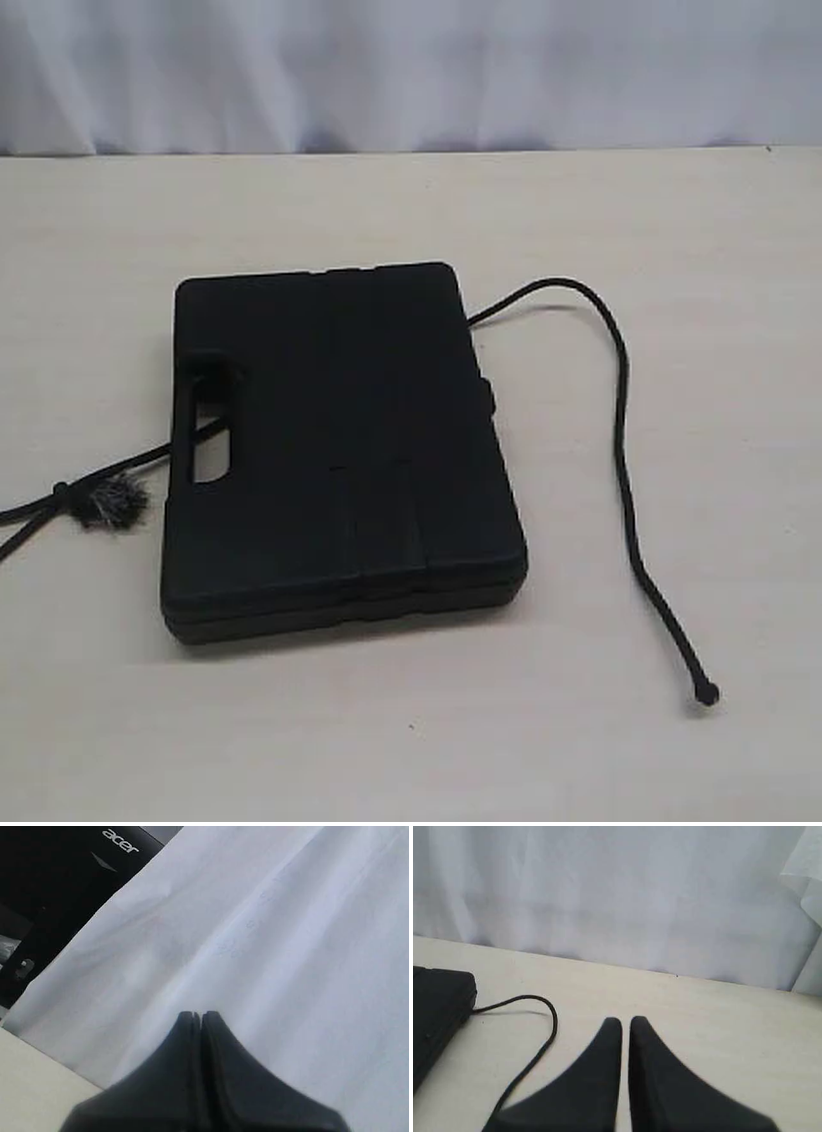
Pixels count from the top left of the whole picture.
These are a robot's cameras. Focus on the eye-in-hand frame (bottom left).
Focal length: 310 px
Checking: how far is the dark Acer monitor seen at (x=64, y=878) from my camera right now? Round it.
around 71 centimetres
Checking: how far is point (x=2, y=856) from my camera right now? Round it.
around 70 centimetres
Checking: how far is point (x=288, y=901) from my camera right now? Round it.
around 65 centimetres
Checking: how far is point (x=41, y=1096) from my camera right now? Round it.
around 51 centimetres
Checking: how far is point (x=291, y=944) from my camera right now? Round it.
around 65 centimetres
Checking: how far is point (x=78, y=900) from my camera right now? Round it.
around 71 centimetres
